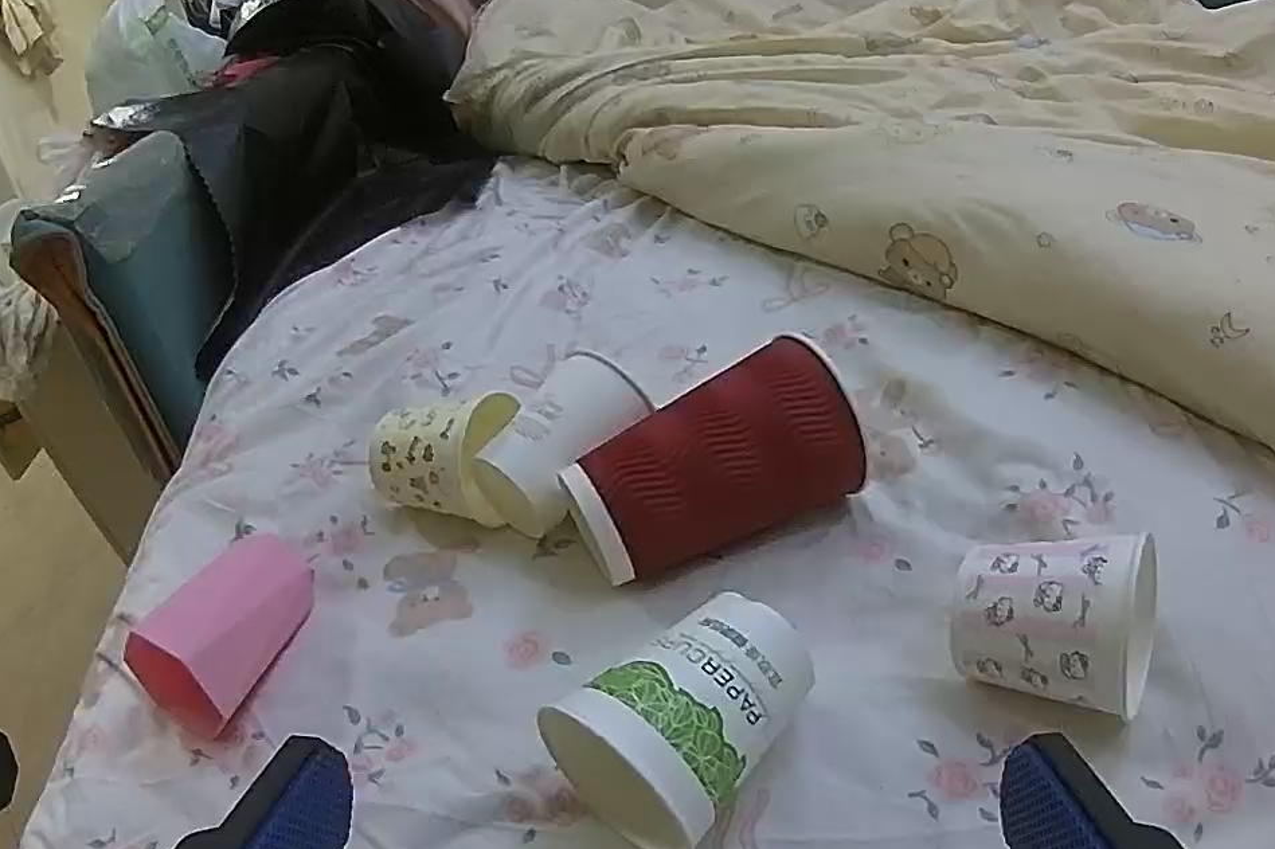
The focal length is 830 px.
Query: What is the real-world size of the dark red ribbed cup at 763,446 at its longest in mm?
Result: 130 mm
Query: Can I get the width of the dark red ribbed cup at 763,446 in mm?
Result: 70 mm
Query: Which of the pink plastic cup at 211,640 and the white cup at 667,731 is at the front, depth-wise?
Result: the white cup
